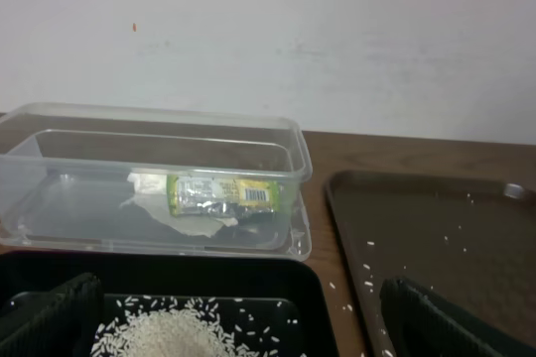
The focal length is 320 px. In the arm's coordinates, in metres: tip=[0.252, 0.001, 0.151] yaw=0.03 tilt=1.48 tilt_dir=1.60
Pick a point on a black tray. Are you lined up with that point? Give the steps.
Black tray: pixel (20, 274)
Where the gripper would land if lowered vertically: below the image
Error right in the image ~ -0.176 m
Error up in the image ~ 0.119 m
Image right, in the arm's axes = (cos(yaw), sin(yaw)) = (cos(0.03), sin(0.03)) = (1.000, 0.030)
Image up, in the arm's axes = (-sin(yaw), cos(yaw)) = (-0.030, 1.000)
Move = error right * image right + error up * image up = -0.176 * (1.000, 0.030) + 0.119 * (-0.030, 1.000) = (-0.180, 0.114) m
New position = tip + move = (0.252, 0.001) + (-0.180, 0.114) = (0.072, 0.115) m
Distance to move = sqrt((-0.180)**2 + 0.114**2) = 0.213 m
Lined up (within 0.02 m)? 0.213 >= 0.02, so no
